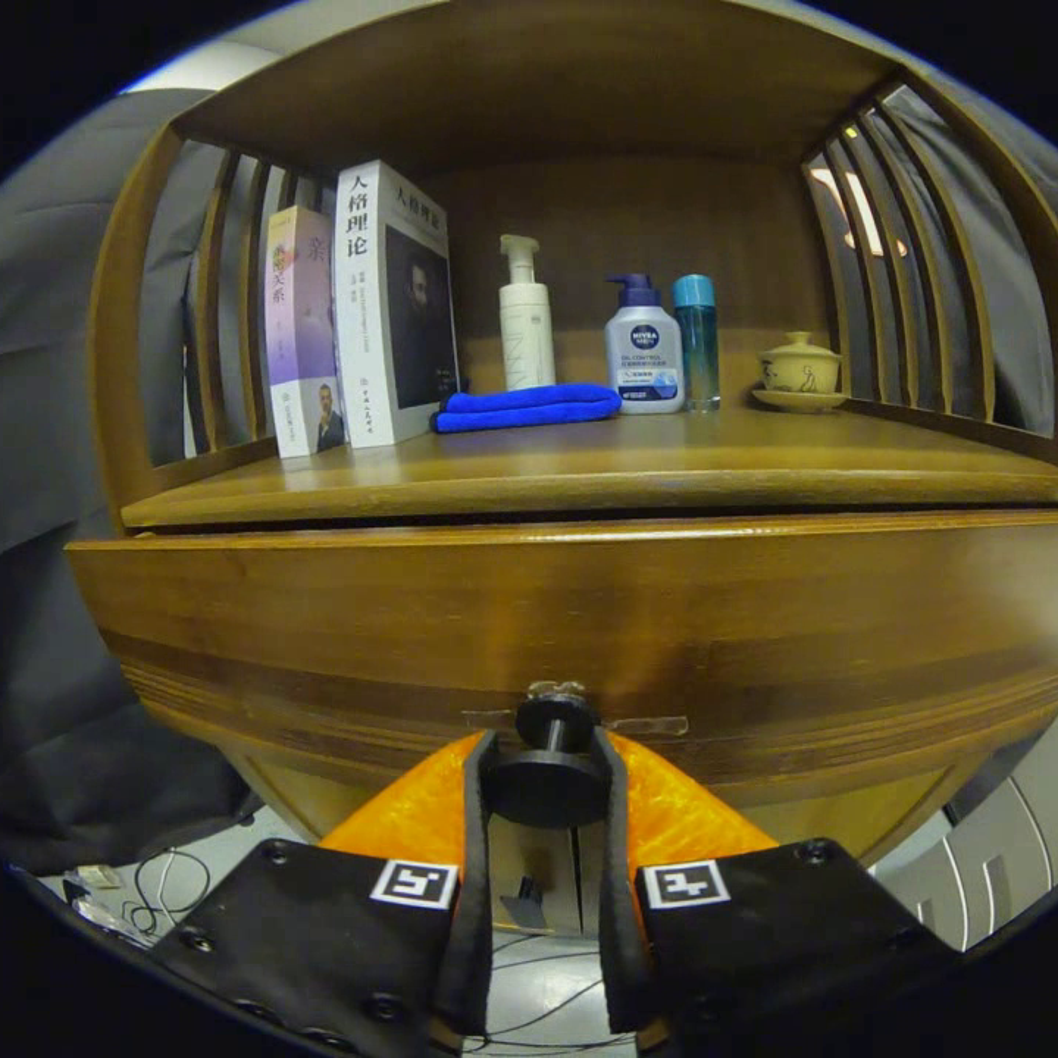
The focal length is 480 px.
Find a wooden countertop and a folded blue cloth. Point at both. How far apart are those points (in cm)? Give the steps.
Wooden countertop: at (619, 472), depth ≈ 15.5 cm
Folded blue cloth: at (526, 409), depth ≈ 33.0 cm
Gap in the image plane ≈ 9.5 cm
Depth gap = 33.0 - 15.5 = 17.5 cm
Total distance = √(gap in the image plane² + depth gap²) = √(9.5² + 17.5²) = 19.9 cm
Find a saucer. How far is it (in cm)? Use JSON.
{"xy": [800, 400], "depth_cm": 34.7}
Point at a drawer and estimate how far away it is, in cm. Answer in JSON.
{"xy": [603, 634], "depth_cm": 13.4}
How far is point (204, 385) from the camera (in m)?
0.268
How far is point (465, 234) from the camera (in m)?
0.408
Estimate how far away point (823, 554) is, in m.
0.116
